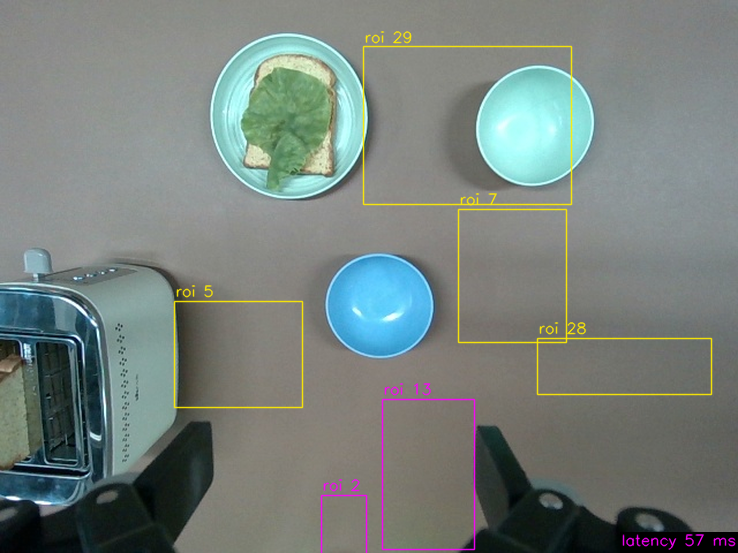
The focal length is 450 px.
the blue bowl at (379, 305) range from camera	61.2 cm
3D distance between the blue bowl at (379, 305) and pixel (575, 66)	39.3 cm
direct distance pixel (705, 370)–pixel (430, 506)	43.3 cm
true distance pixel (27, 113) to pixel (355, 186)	45.2 cm
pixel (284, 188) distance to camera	58.3 cm
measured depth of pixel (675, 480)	64.1 cm
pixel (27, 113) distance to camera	59.4 cm
